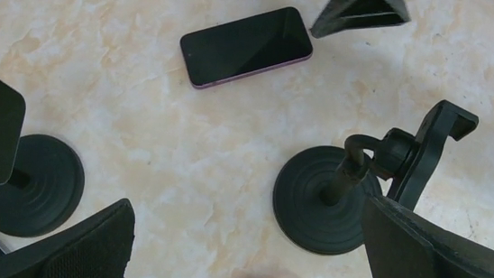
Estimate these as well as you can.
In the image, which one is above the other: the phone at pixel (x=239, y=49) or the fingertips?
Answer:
the phone at pixel (x=239, y=49)
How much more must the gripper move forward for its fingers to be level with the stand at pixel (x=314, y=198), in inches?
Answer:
5.5
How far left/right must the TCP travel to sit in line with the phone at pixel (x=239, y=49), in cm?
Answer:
left: 1.6
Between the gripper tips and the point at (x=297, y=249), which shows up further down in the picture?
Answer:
the point at (x=297, y=249)
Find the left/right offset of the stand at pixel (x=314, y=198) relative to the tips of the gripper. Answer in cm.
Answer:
right: 6.2
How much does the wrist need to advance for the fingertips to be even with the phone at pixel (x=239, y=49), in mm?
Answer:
305
